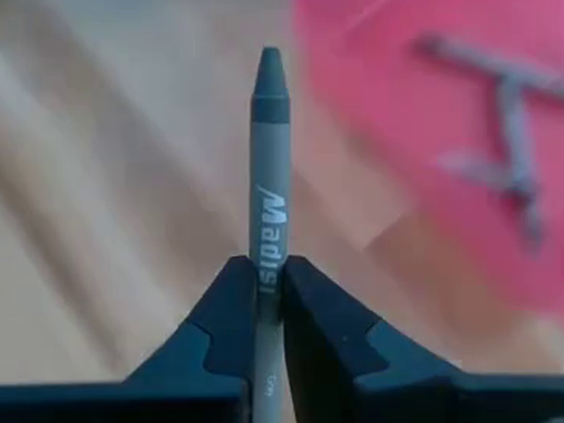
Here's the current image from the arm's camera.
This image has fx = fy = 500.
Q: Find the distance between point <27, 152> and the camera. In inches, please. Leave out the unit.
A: 9.8
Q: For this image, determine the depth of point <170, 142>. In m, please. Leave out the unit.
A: 0.252
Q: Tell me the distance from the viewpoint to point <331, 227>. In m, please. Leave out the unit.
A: 0.245
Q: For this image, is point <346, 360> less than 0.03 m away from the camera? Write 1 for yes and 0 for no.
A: 0
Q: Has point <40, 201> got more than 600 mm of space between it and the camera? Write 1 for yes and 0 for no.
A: 0
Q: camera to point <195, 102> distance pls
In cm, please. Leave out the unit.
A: 25.8
